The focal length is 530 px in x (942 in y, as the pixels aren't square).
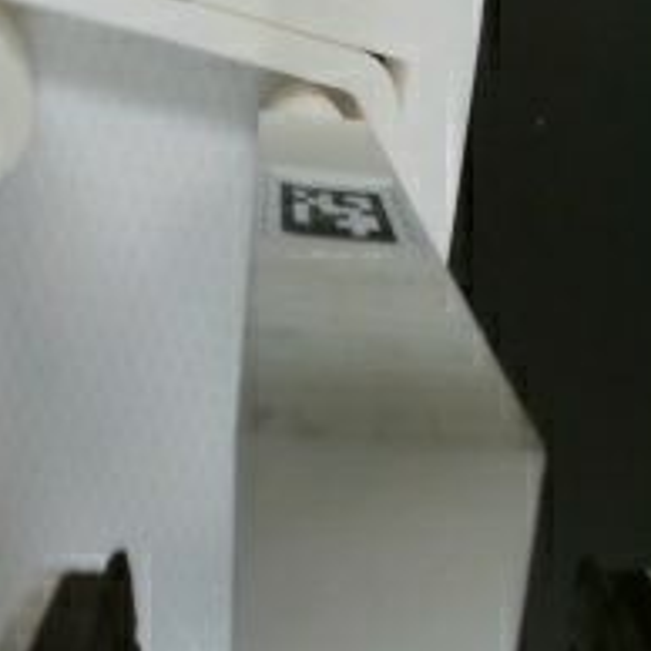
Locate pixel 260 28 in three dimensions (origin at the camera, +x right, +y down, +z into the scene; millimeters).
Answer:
(-19, -48, 151)

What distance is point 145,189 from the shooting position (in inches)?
7.02

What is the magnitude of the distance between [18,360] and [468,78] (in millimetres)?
159

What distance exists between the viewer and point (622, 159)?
8.04 inches

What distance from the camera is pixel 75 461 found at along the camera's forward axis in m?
0.193

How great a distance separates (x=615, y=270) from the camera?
0.213 m

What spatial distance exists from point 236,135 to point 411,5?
6.2cm

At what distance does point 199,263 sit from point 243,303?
1.7cm

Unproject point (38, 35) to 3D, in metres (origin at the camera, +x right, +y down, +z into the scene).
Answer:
(-0.089, -0.051, 0.164)

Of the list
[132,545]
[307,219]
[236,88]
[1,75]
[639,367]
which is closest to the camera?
[307,219]

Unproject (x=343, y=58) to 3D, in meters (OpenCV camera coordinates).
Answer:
(0.005, -0.044, 0.156)

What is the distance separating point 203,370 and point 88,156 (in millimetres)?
56

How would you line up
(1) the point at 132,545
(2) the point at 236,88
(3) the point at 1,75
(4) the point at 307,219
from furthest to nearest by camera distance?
(1) the point at 132,545, (2) the point at 236,88, (3) the point at 1,75, (4) the point at 307,219

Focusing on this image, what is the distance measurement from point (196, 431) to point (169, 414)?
0.034ft

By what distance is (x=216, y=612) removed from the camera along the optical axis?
21.4 centimetres

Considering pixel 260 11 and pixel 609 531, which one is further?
pixel 609 531

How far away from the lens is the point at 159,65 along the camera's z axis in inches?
6.74

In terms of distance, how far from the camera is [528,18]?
0.619ft

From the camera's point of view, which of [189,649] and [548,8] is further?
[189,649]

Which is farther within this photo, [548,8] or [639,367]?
[639,367]

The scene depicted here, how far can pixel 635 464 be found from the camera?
23.4 cm

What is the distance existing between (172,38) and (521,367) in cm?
15.0

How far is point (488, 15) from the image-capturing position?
18.7 cm
